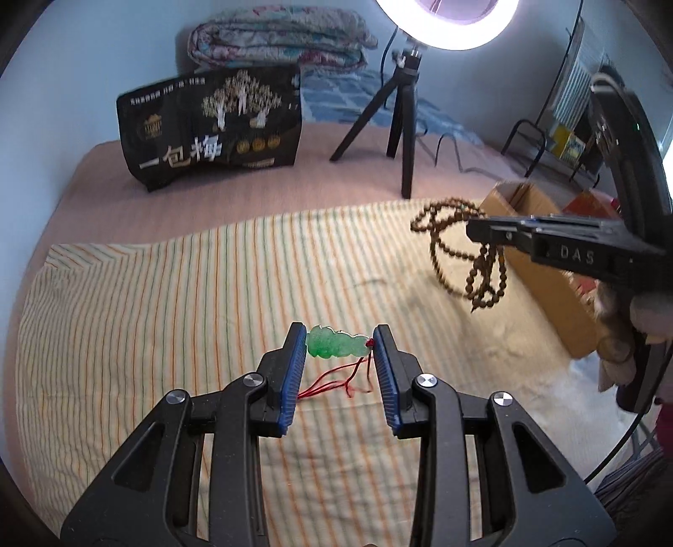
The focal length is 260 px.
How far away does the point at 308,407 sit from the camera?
0.16 m

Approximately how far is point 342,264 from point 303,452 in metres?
0.17

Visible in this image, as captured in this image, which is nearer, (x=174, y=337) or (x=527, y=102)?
(x=174, y=337)

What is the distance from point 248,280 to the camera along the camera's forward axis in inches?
8.54

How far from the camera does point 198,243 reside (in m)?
0.23

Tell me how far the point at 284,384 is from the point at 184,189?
30.3cm

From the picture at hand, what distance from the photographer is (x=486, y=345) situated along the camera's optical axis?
0.702 ft

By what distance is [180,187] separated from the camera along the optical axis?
282 millimetres

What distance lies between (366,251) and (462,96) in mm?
1874

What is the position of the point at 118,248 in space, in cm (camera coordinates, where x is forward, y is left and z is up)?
(20.2, 23.2, 1.8)

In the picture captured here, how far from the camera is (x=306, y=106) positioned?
55.3cm

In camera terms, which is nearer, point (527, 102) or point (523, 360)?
point (523, 360)

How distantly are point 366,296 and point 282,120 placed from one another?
0.24 metres

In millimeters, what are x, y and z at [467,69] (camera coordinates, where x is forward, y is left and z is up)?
(1227, -888, 1344)

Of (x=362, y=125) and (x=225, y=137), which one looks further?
(x=362, y=125)

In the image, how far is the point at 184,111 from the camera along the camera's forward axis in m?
0.22

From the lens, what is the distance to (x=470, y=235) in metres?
0.18

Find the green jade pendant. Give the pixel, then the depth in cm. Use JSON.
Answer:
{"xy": [335, 343], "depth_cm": 11.4}
